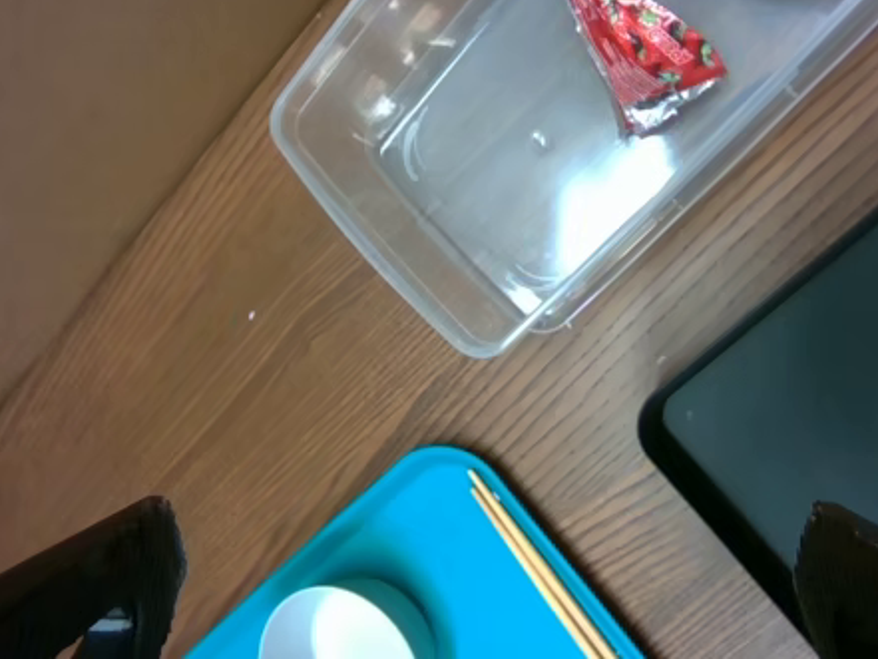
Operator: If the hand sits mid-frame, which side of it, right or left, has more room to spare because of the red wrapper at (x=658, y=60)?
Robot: Left
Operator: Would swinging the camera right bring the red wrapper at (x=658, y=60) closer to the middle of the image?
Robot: Yes
